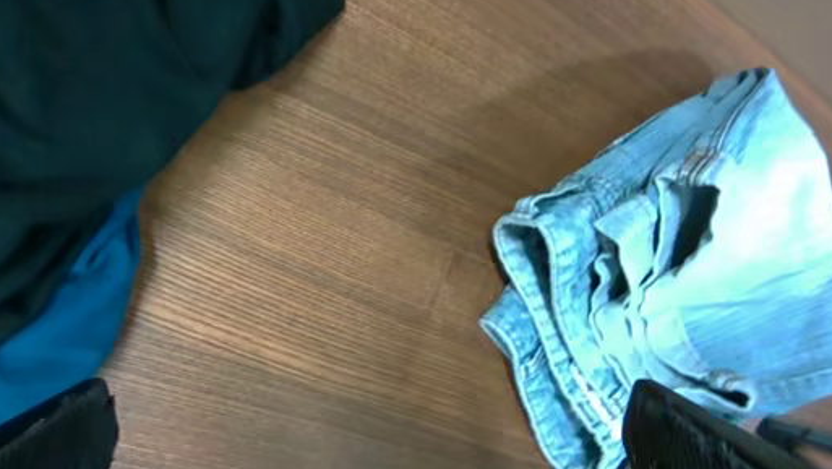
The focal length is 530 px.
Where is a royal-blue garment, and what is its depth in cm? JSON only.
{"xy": [54, 354], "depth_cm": 21.2}
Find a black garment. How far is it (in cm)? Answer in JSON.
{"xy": [57, 39], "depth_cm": 18.4}
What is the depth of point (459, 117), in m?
0.327
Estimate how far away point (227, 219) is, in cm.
27.0
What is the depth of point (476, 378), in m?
0.322
